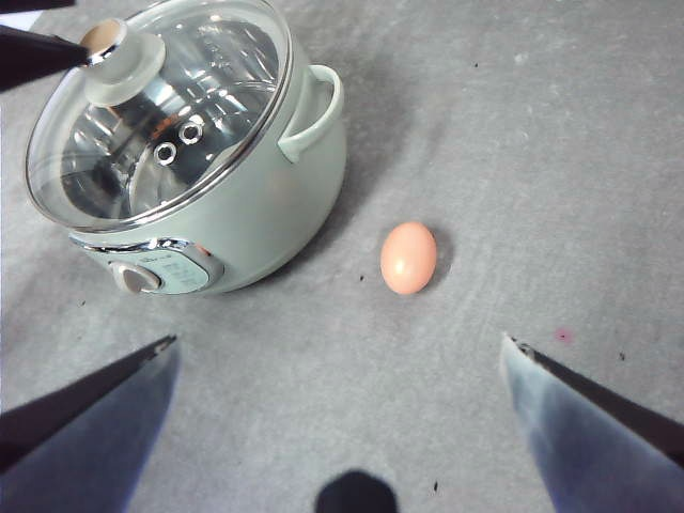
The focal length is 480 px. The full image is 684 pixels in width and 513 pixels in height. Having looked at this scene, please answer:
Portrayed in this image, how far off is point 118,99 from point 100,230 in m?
0.095

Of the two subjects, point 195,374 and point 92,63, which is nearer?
point 92,63

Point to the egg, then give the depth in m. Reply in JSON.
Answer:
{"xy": [408, 258], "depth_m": 0.354}

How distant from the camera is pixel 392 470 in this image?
328 mm

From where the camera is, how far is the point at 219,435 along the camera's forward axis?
38.1 cm

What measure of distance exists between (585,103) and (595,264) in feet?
0.482

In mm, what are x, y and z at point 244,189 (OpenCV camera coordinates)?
(-73, -45, 329)

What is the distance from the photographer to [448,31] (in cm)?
49.1

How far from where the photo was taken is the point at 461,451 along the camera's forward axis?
32.0 centimetres

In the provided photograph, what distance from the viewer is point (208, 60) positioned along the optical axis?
1.359 ft

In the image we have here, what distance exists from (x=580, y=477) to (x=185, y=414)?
1.186ft

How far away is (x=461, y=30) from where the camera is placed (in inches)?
19.10

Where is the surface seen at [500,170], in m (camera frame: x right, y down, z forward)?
(0.125, -0.070, 0.401)

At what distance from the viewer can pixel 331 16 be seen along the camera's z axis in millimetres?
562

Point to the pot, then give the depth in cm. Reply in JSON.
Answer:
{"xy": [258, 214], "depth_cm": 34.9}

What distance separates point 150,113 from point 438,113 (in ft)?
0.870

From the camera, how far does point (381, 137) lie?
0.460 m

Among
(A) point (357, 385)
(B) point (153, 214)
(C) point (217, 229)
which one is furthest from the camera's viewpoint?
(A) point (357, 385)

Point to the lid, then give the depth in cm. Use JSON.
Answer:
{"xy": [161, 119], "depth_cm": 44.7}
